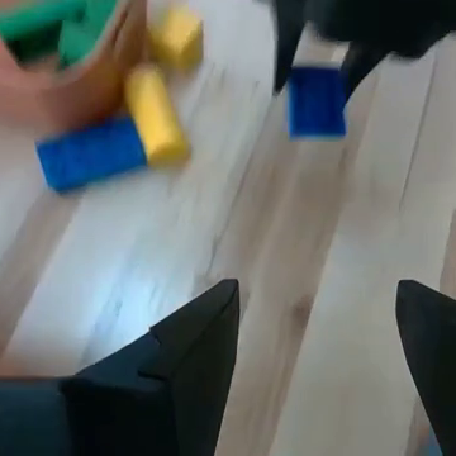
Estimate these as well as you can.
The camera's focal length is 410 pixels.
Q: Image-space vertical direction of the small yellow block at (176,38) relative to the blue brick at (90,152): up or down?
(a) down
(b) up
A: b
Q: The small yellow block at (176,38) is where the blue brick at (90,152) has to end up. Which way does it move, left or right?
(a) left
(b) right
A: b
Q: Hey, the place where the blue brick at (90,152) is: how would the yellow cylinder at (153,117) have to move to get there, in the camera's left/right, up/down and forward/back?
(a) 4 cm to the right, then 3 cm up, then 1 cm back
(b) 4 cm to the left, then 3 cm down, then 1 cm back
(c) 4 cm to the left, then 3 cm up, then 1 cm back
(d) 4 cm to the right, then 3 cm down, then 1 cm back
A: b
Q: The gripper's maximum opening is 5 cm. Is the yellow cylinder too wide to go between the fingers?
(a) No
(b) Yes
A: a
